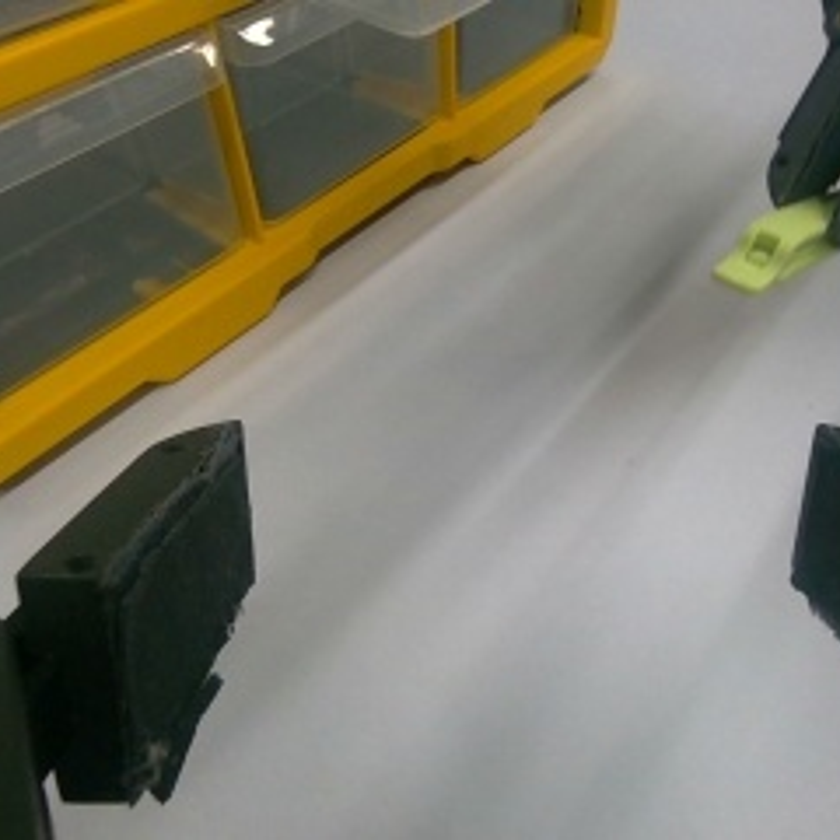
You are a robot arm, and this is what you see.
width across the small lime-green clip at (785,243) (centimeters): 1.6
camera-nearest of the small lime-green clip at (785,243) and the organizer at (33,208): small lime-green clip
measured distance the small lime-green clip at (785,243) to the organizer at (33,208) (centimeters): 20.8
